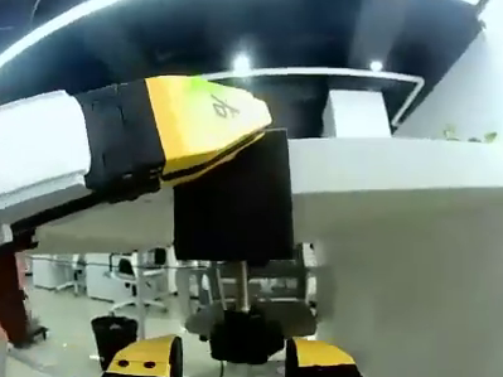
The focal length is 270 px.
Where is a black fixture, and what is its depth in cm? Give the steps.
Pixel: (233, 209)
Edges: (174, 197), (290, 197)
Size in the image = 290 - 174 = 116 px
Real size ≈ 4.8 cm
Distance = focal length × real size / size in the image = 270 × 4.8 / 116 = 11.2 cm
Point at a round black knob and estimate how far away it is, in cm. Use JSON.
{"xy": [247, 338], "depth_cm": 10.7}
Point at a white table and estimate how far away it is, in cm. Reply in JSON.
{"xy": [430, 178], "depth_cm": 9.9}
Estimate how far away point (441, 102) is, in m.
2.46
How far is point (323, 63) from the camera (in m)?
3.02
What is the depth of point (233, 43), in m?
2.73
